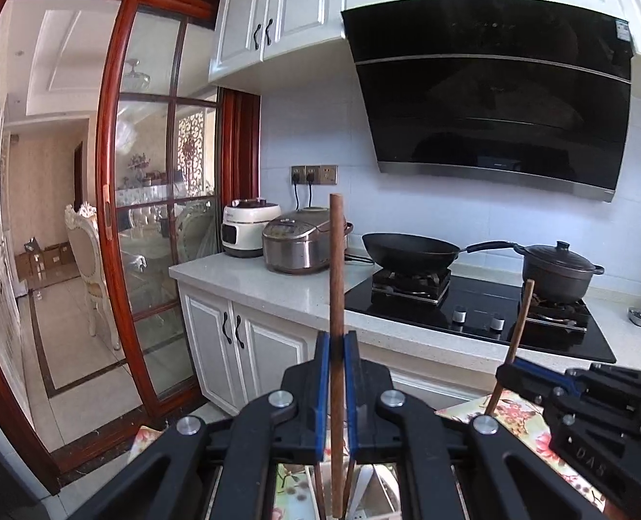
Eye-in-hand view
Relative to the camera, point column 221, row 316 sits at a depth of 1.0m.
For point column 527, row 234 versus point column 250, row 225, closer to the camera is point column 527, row 234.
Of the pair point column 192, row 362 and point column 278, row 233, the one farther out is point column 192, row 362.
